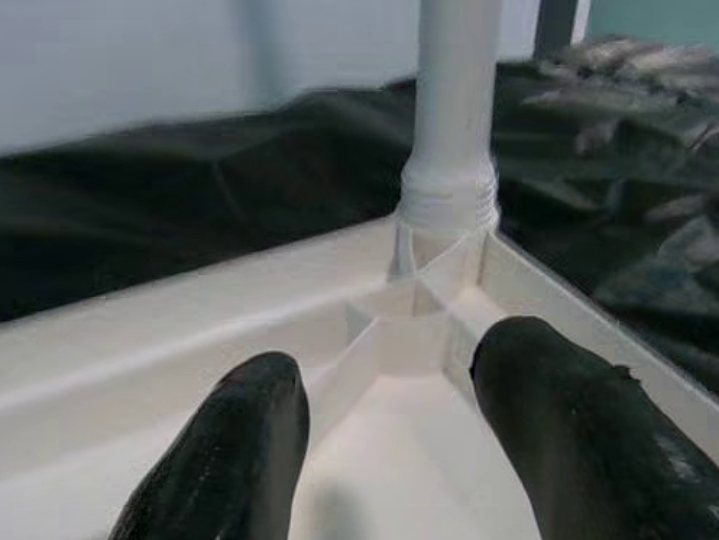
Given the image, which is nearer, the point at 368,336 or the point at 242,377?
the point at 242,377

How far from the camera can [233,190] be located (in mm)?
387

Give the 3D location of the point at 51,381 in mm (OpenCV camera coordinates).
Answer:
(-123, 44, 230)

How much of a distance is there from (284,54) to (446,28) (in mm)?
341

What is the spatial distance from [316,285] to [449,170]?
0.083 meters

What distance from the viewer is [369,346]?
251mm

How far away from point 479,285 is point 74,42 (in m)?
0.371

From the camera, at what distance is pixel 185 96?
521 mm

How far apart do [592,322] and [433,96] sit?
11.8cm

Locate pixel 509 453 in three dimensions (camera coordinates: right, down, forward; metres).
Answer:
(0.023, 0.029, 0.092)

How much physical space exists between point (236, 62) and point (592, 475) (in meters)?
0.532

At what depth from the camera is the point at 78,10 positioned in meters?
0.451

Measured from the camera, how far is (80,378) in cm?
22.8

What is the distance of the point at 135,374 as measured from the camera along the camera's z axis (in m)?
0.229

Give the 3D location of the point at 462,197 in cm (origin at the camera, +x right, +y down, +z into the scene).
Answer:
(4.9, -3.4, 28.4)

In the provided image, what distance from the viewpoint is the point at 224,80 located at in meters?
0.536

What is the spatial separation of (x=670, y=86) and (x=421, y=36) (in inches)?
16.49

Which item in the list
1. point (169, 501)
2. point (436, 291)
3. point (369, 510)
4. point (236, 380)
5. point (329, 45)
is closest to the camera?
point (169, 501)

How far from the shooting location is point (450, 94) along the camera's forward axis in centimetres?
26.4

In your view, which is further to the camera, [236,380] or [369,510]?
[369,510]

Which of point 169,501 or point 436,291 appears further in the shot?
point 436,291

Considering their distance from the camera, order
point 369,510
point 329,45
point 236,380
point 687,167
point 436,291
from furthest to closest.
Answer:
point 329,45 > point 687,167 > point 436,291 > point 369,510 > point 236,380

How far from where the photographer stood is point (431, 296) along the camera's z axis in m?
0.277
